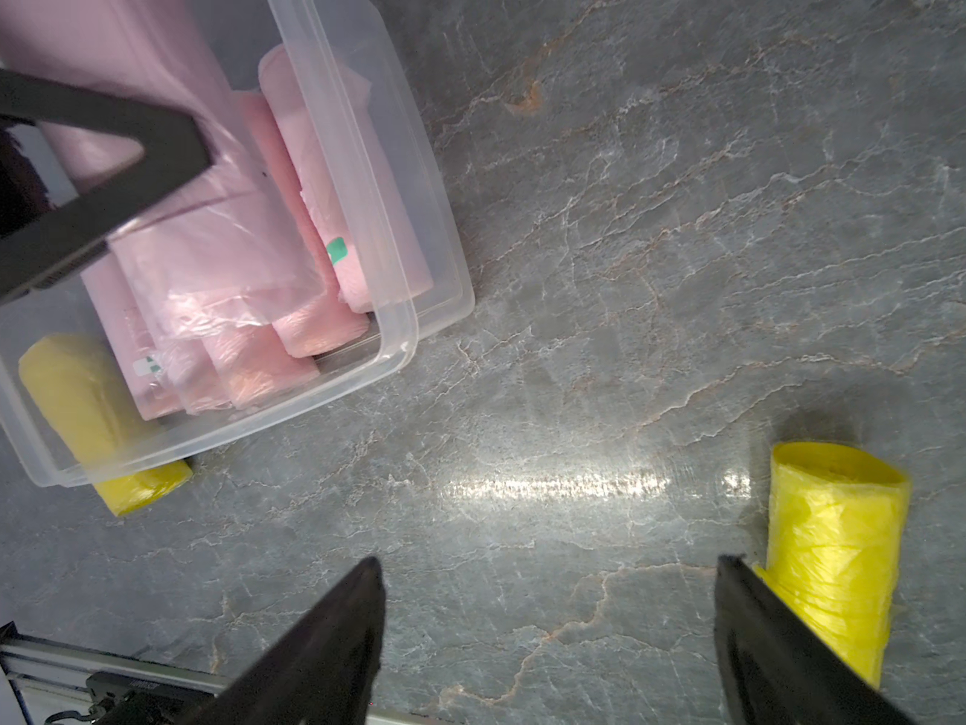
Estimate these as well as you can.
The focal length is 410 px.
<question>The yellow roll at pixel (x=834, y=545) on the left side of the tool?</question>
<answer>No.</answer>
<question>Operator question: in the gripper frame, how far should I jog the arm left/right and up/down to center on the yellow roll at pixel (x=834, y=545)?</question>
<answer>Right 11.9 cm, then down 5.4 cm.</answer>
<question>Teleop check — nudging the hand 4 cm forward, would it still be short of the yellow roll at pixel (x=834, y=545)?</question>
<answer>Yes.</answer>
